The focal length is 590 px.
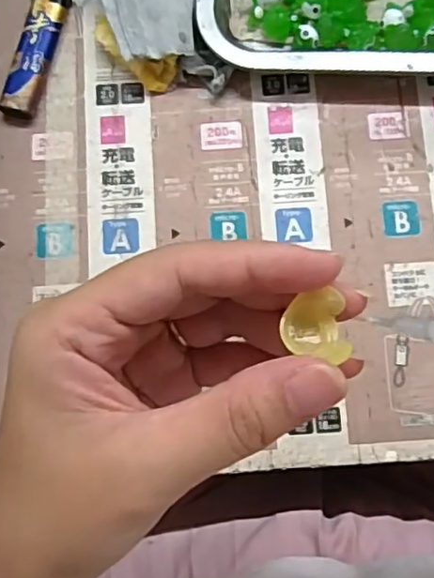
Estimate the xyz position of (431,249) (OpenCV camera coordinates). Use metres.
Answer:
(0.118, -0.022, 0.317)

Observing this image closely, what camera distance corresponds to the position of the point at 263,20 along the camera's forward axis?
33.3 centimetres

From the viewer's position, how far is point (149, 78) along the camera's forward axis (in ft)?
1.096

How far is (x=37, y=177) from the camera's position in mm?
332

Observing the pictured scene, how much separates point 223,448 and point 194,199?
201 mm

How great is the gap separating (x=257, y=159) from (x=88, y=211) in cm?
9.9

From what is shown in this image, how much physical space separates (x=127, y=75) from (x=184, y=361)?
21.5 cm

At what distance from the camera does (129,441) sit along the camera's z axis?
0.151 m

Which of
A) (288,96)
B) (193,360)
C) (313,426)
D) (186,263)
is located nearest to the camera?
(186,263)

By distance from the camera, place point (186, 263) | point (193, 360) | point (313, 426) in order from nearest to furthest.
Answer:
point (186, 263), point (193, 360), point (313, 426)

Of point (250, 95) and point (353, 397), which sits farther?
point (250, 95)

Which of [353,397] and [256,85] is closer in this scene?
[353,397]

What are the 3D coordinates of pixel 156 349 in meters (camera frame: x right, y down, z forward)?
(-0.019, 0.019, 0.182)

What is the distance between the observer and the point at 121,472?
148 mm

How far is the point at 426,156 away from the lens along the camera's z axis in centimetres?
32.7

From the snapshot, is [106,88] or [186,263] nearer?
[186,263]

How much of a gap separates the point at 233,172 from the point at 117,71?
0.298ft

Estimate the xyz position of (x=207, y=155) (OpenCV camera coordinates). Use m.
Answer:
(-0.005, -0.076, 0.332)

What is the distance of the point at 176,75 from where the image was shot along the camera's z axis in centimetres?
33.5

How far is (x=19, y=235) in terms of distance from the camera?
327 mm

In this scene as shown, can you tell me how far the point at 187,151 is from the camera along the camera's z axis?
0.333m

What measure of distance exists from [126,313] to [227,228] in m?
0.176

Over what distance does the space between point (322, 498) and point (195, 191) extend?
200 mm
